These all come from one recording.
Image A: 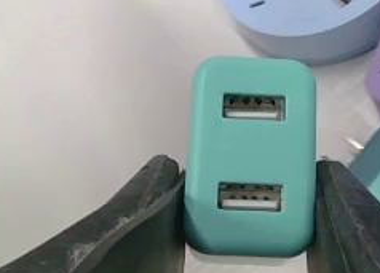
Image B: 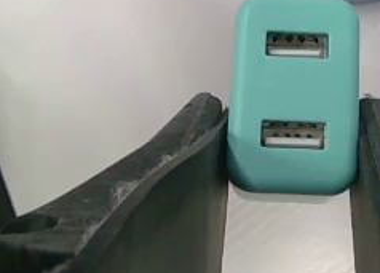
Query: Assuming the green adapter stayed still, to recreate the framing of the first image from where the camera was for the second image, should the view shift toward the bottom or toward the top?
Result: toward the top
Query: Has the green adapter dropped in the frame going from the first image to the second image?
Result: no
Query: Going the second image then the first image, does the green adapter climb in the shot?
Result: no
